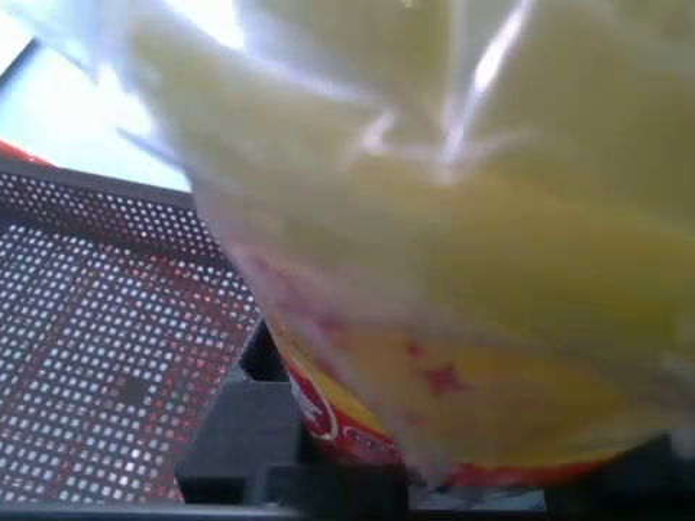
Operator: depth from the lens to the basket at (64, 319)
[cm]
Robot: 46.9
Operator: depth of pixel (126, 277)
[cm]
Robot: 48.4
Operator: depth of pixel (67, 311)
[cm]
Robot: 47.1
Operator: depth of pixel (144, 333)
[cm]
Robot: 46.2
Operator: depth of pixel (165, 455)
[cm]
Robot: 41.3
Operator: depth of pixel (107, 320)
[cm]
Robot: 46.8
